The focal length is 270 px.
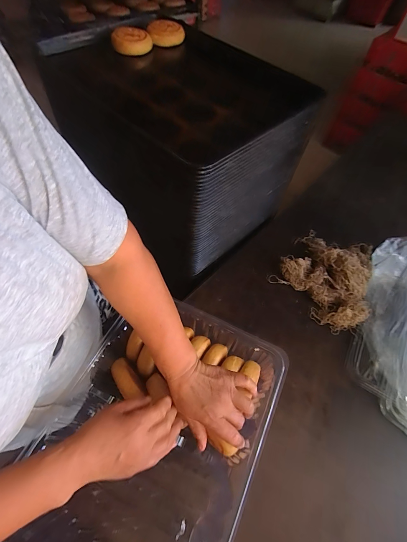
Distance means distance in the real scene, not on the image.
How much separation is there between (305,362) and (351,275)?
0.238 m

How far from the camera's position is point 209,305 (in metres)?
0.642

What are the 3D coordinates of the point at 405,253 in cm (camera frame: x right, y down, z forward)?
(52.7, -4.6, 69.5)

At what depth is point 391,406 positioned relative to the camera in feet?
1.708

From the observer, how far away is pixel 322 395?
54.7cm

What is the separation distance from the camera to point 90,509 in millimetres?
434

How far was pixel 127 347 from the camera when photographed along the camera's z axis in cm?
49.3

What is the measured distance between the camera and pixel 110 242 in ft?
0.966

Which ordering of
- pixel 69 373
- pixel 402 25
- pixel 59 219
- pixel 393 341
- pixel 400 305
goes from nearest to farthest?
1. pixel 59 219
2. pixel 69 373
3. pixel 393 341
4. pixel 400 305
5. pixel 402 25

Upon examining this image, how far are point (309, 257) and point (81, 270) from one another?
1.848 ft

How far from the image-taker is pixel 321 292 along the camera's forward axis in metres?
0.650

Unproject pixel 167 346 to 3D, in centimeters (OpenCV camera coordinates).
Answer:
(-5.0, 10.5, 37.1)

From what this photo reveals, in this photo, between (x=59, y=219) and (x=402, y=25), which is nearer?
(x=59, y=219)

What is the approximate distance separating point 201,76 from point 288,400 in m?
0.769

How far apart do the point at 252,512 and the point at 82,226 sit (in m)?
0.529

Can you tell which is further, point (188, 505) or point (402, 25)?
point (402, 25)

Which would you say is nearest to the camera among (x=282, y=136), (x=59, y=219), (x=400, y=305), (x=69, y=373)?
(x=59, y=219)

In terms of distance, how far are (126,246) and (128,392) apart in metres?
0.261

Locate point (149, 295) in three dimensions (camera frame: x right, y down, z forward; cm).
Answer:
(-7.0, 3.2, 34.8)

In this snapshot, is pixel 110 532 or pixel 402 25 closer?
pixel 110 532

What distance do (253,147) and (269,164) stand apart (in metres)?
0.119

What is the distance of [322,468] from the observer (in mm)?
486

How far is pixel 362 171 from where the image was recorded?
2.853ft
